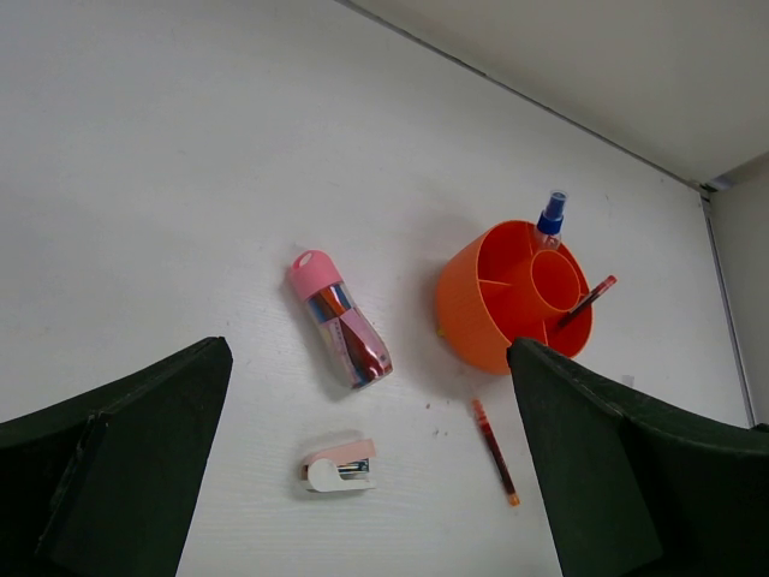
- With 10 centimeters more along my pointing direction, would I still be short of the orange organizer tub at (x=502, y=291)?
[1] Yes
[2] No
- 1
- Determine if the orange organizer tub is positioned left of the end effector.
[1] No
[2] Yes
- 1
